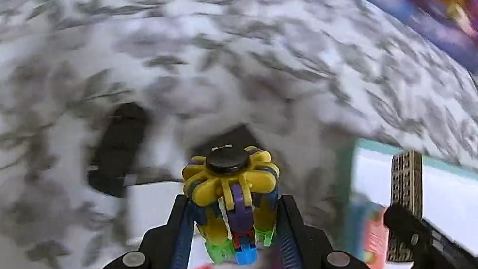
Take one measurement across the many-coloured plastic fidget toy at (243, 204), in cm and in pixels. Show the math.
Actual size ≈ 3.2 cm
Edge pixels: (191, 203), (276, 205)
Size in the image = √((276 − 191)² + (205 − 203)²) = 85 px
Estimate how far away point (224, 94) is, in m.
0.270
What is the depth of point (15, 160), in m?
0.197
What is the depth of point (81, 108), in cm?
23.1
